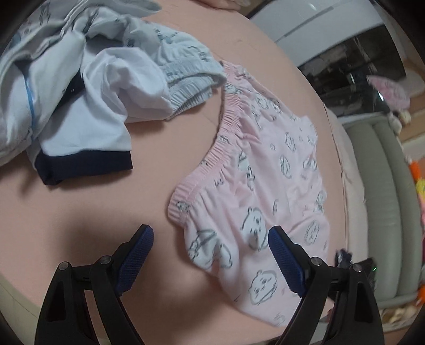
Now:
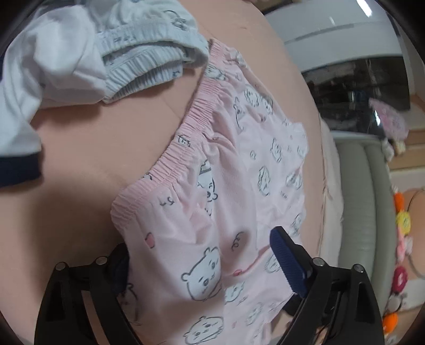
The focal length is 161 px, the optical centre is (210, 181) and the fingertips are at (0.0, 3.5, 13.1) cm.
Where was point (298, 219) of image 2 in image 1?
[320, 197]
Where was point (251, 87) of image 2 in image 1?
[260, 94]
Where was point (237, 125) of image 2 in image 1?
[257, 125]
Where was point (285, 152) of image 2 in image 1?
[297, 142]
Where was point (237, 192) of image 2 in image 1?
[268, 172]
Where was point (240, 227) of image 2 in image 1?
[276, 197]
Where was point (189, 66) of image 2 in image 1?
[213, 87]
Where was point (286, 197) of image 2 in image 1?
[306, 178]
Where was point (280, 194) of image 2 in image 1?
[300, 176]
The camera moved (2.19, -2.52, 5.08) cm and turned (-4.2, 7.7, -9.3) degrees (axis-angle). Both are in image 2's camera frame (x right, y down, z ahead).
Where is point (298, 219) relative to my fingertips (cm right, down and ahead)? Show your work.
Same point in image 1: (320, 197)
Lens distortion: large, but it has little effect on this depth
Without the rotation = (320, 197) rotated by (4.2, -7.7, 9.3) degrees = (287, 199)
Parallax in y = 199 - 219 = -20 px
Pixels from centre = 199 - 181 = 18 px
Depth = (focal length * move down - pixels from centre * move ahead) / parallax = (161 * (-2.52) - 18 * 5.08) / (-20) = (-405.72 - 91.44) / (-20) = -497.16 / (-20) = 24.9 cm
Right of the camera ~ 15.4 cm
Down from the camera ~ 6.8 cm
From the fingertips = (right, down, depth) - fingertips = (15.4, 6.8, 24.9) - (0.0, 3.5, 13.1) = (15.4, 3.3, 11.8) cm
Between the fingers? no
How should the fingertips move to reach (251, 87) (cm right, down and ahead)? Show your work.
Same point in image 1: (260, 94)
Lens distortion: too large to triangulate
Estimated depth ~ 21.1 cm
Right of the camera ~ 6.2 cm
Down from the camera ~ -14.2 cm
From the fingertips = (right, down, depth) - fingertips = (6.2, -14.2, 21.1) - (0.0, 3.5, 13.1) = (6.2, -17.7, 8.0) cm
Between the fingers? no
